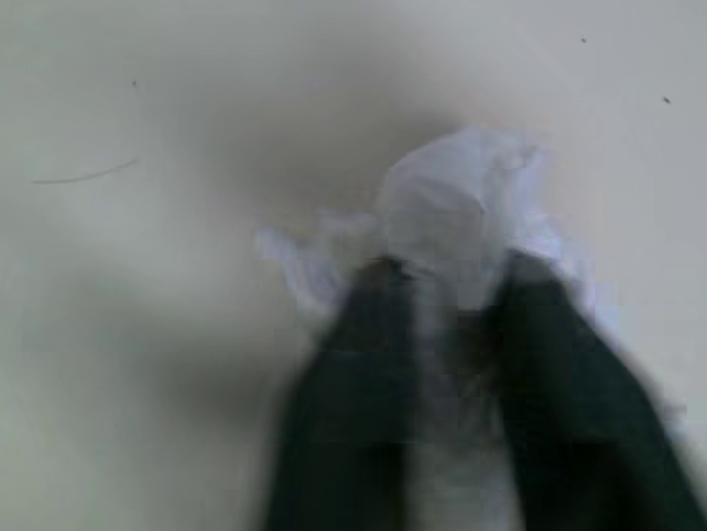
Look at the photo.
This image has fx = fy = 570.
> Assess if point [68, 454] is at a larger distance from the camera than point [363, 95].
A) Yes
B) No
B)
> Point [472, 320] and point [124, 137]: which is further from the camera?
A) point [124, 137]
B) point [472, 320]
A)
> If you stretched a string from point [506, 319] straight to point [363, 95], how long would it be?
A) 4.8cm
B) 7.0cm
C) 10.3cm
B)
